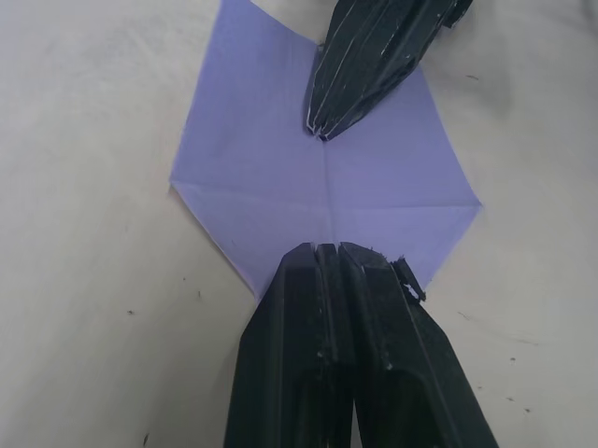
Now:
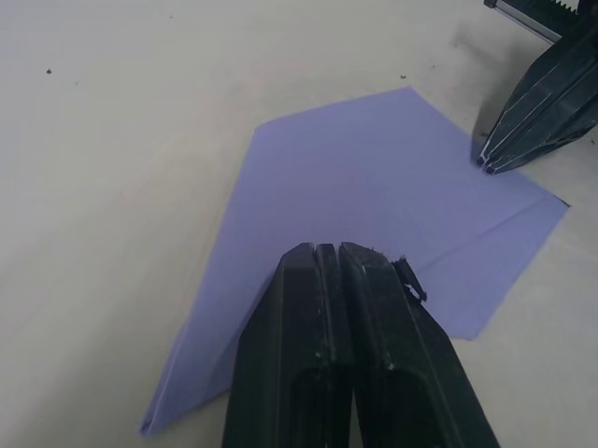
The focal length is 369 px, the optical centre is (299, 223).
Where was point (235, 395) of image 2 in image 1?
on the gripper
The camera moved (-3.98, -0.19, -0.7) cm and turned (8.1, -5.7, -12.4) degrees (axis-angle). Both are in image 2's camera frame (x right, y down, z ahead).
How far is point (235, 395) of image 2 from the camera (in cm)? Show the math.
In image 1: it moves with the camera, so can't triangulate
Estimated depth ≈ 6.0 cm
